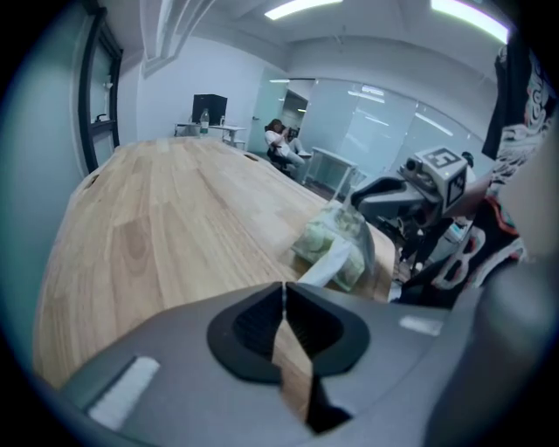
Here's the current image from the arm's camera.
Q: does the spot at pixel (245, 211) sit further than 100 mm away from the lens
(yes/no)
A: yes
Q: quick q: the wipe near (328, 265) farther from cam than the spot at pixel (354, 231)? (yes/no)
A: no
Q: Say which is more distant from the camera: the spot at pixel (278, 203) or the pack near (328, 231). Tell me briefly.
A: I'd go with the spot at pixel (278, 203).
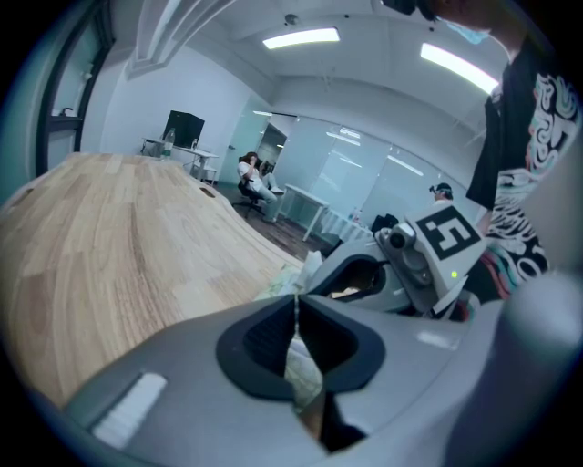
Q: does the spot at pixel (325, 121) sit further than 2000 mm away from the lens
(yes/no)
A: yes
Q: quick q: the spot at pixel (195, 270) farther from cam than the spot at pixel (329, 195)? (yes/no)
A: no
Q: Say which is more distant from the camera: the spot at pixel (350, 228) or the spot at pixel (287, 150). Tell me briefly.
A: I'd go with the spot at pixel (287, 150).
